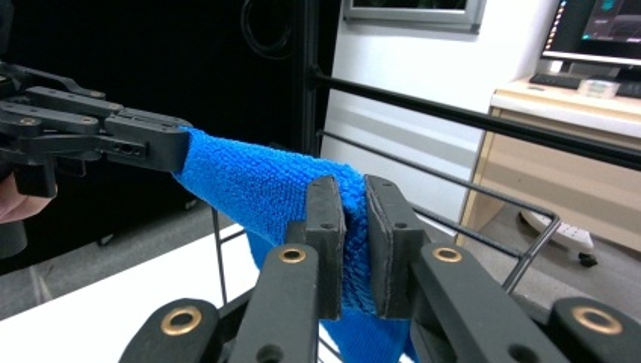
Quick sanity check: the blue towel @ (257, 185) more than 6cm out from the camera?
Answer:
Yes.
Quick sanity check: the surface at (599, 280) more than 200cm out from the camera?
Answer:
No.
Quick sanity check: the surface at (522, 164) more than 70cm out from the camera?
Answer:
Yes.
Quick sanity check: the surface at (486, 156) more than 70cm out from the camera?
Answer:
Yes.
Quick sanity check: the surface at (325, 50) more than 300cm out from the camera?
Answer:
No.
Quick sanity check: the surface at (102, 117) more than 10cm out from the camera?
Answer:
Yes.
